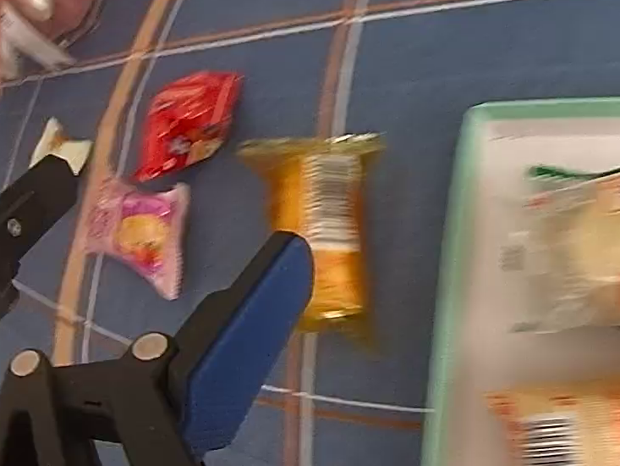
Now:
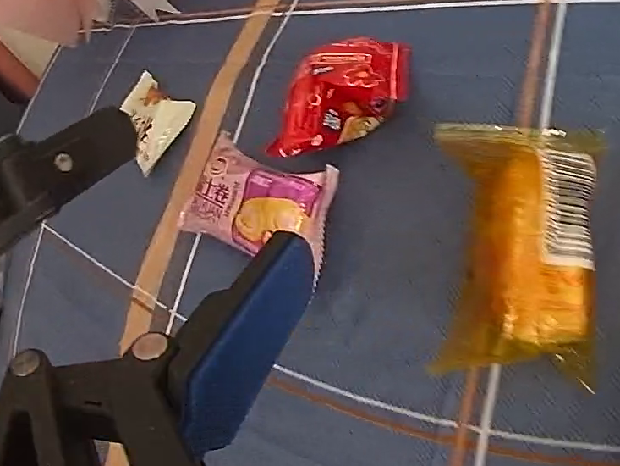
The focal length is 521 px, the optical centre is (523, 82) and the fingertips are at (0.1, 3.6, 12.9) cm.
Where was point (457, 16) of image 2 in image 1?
[279, 43]
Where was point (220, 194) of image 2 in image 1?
[104, 217]
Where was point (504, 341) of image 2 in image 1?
[301, 317]
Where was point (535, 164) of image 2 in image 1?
[300, 169]
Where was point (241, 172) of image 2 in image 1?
[117, 197]
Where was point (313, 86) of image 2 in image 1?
[160, 120]
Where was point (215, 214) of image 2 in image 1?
[102, 235]
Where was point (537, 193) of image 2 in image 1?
[300, 193]
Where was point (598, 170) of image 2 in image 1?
[367, 169]
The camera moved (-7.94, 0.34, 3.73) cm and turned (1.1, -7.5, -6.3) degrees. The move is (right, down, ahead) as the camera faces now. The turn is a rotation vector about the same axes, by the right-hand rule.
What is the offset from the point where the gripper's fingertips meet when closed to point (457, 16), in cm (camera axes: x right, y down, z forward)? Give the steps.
In image 1: (279, 43)
Lens distortion: too large to triangulate
Estimated depth ≈ 30.4 cm
Right of the camera = (x - centre x) · depth / focal length = (457 - 523) · 30.4 / 521 = -3.9 cm
Down from the camera = (y - centre y) · depth / focal length = (16 - 82) · 30.4 / 521 = -3.9 cm
Offset = (right, down, depth) - fingertips = (-3.9, -3.9, 30.4) - (0.1, 3.6, 12.9) = (-4.0, -7.5, 17.5) cm
Would closing now pinch that exact spot? no
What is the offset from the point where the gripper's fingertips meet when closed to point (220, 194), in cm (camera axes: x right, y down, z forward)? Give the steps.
In image 1: (104, 217)
Lens distortion: too large to triangulate
Estimated depth ≈ 23.5 cm
Right of the camera ≈ -15.9 cm
Down from the camera ≈ 5.8 cm
Offset = (right, down, depth) - fingertips = (-15.9, 5.8, 23.5) - (0.1, 3.6, 12.9) = (-16.0, 2.2, 10.6) cm
Would closing now pinch that exact spot? no
